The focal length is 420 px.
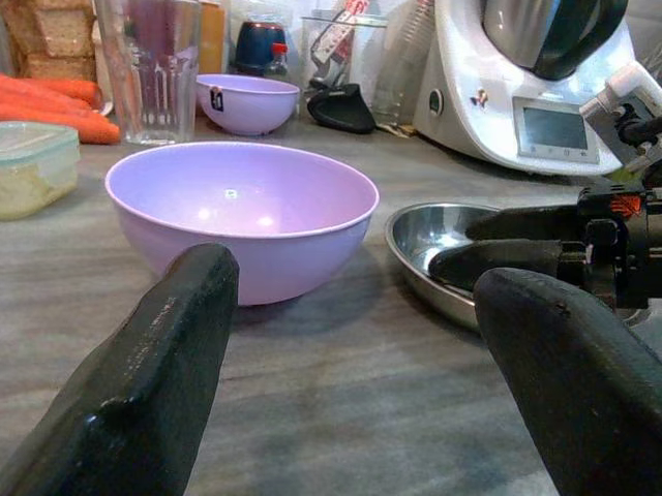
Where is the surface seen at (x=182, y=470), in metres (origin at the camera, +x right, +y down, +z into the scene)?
(-0.026, 0.038, 0.069)

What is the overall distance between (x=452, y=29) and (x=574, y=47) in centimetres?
15.3

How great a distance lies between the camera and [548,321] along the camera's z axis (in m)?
0.075

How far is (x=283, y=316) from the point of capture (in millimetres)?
224

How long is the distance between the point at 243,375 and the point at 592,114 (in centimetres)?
23.5

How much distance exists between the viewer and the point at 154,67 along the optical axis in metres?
0.343

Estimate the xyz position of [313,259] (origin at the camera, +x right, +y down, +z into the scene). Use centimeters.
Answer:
(-0.9, 0.7, 19.1)

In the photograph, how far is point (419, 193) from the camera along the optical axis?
1.434 feet

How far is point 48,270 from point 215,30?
0.465m

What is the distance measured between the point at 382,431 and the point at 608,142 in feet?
0.675

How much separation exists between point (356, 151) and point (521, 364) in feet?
1.639

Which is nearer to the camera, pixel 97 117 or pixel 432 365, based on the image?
pixel 432 365

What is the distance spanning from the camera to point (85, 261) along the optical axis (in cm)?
24.4

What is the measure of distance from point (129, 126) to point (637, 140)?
37.3 centimetres

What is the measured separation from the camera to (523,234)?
25.8cm

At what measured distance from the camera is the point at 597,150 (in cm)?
55.1

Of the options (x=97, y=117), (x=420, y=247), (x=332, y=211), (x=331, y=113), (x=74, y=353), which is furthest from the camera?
(x=331, y=113)

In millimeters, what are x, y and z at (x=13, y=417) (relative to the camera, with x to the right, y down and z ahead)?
(-117, 63, 151)

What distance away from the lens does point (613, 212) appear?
7.58 inches

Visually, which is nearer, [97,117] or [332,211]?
[332,211]

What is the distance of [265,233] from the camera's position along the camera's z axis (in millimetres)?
275

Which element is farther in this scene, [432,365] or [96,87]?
[96,87]

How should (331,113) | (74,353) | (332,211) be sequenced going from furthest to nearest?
1. (331,113)
2. (332,211)
3. (74,353)
